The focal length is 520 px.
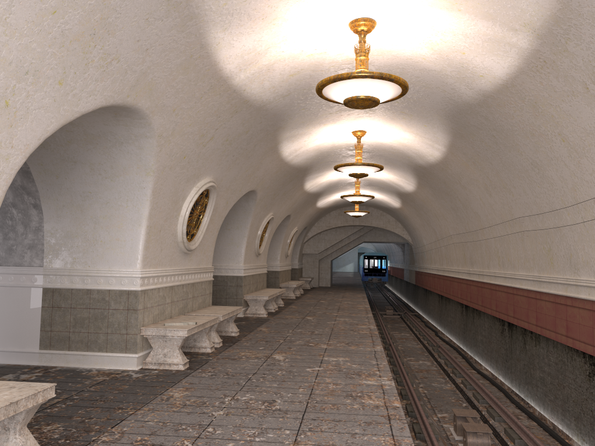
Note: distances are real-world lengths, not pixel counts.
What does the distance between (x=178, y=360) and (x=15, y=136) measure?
3.60m

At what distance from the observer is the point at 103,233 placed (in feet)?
21.4

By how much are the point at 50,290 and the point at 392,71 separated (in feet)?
17.5

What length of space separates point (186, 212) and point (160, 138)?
1903 mm

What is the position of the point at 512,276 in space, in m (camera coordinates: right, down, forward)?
(3.96, 0.99, 9.51)

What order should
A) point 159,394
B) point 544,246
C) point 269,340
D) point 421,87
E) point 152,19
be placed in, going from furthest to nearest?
1. point 269,340
2. point 544,246
3. point 421,87
4. point 159,394
5. point 152,19

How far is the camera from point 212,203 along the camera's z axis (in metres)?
8.55

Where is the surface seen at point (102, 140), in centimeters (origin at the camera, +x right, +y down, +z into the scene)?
(-221, -94, 585)

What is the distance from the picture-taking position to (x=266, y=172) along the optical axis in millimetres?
10735

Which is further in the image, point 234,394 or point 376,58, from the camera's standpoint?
point 376,58

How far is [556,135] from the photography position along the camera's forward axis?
6044mm

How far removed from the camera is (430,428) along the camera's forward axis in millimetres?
6805

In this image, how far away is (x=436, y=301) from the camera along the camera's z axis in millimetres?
19200

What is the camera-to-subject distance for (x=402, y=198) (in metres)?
17.9

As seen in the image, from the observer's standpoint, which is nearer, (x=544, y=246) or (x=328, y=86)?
(x=328, y=86)

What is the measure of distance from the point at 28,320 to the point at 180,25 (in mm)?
4317

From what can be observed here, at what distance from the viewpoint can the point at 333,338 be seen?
9.24 m

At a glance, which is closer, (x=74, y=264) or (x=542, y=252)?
(x=74, y=264)

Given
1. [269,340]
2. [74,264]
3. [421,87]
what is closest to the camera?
[74,264]

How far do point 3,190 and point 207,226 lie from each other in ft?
17.2

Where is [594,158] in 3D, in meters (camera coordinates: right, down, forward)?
(3.22, -0.70, 5.59)

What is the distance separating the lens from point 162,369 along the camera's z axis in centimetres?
639

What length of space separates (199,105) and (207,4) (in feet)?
5.60
